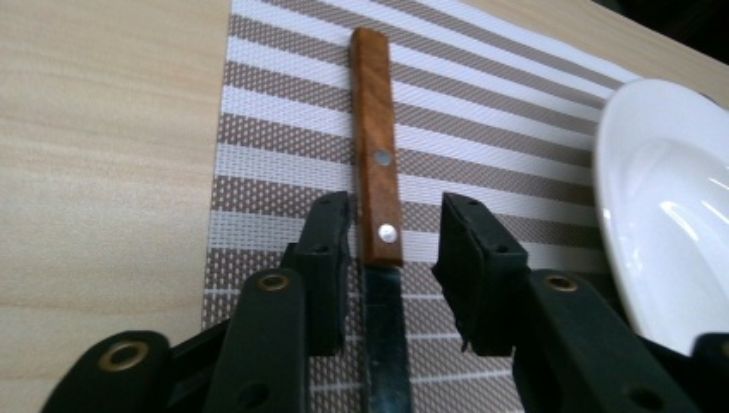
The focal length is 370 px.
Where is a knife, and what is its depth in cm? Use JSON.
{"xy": [385, 398], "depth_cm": 8.9}
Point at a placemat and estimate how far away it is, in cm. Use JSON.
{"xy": [502, 92], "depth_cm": 19.0}
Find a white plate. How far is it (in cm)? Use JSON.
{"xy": [661, 150], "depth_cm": 18.3}
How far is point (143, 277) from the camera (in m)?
0.095
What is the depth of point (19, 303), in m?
0.083
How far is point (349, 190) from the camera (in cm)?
12.7
